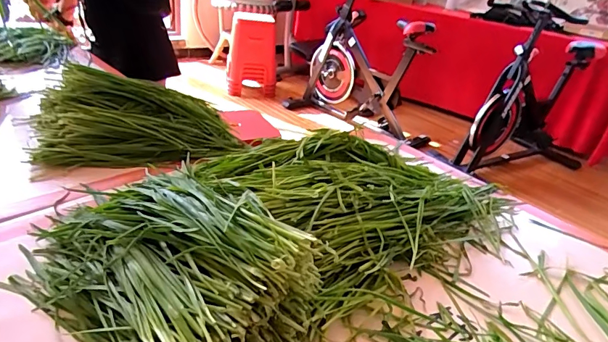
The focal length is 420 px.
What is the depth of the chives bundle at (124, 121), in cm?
72.2
